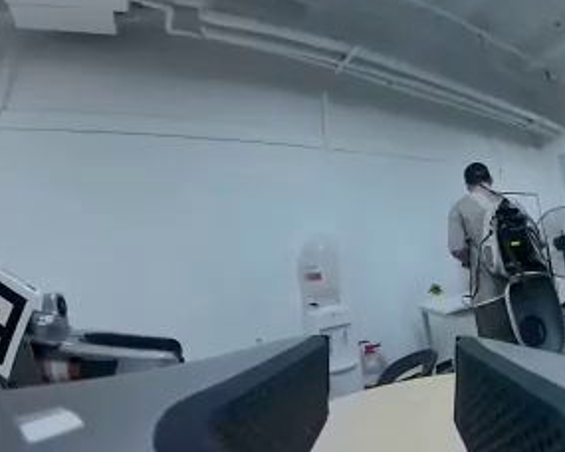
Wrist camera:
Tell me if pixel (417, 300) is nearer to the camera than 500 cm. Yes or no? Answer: Yes.
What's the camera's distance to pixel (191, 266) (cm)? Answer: Roughly 217.6 cm.
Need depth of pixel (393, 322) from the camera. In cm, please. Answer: The depth is 241.9 cm.
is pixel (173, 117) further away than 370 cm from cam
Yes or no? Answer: No.
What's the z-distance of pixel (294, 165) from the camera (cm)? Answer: Roughly 245.2 cm from the viewpoint.
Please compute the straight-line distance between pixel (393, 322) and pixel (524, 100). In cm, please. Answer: About 377.0 cm, straight-line.
